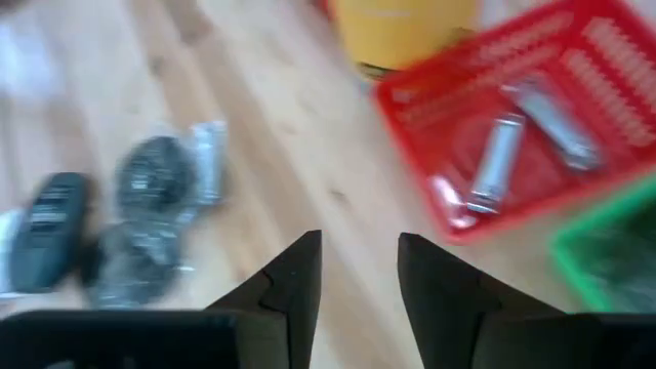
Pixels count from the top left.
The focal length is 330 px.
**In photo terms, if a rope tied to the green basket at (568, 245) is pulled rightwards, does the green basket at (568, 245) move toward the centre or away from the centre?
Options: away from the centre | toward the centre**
away from the centre

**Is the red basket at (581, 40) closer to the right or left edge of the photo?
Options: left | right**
right

